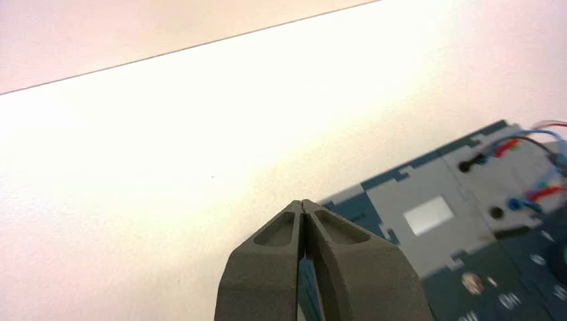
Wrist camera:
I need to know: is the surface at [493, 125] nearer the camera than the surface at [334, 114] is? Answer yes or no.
yes

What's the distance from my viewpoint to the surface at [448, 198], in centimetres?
It's roughly 30.6 centimetres from the lens.

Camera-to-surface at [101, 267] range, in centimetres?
About 36.0 centimetres.

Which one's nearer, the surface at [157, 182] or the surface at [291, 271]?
The surface at [291, 271] is nearer.

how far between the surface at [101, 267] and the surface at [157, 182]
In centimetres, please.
They're about 12.3 centimetres apart.

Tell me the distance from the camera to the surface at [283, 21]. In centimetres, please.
The surface at [283, 21] sits about 50.2 centimetres away.

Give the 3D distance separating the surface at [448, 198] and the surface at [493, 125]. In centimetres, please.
They're about 11.5 centimetres apart.

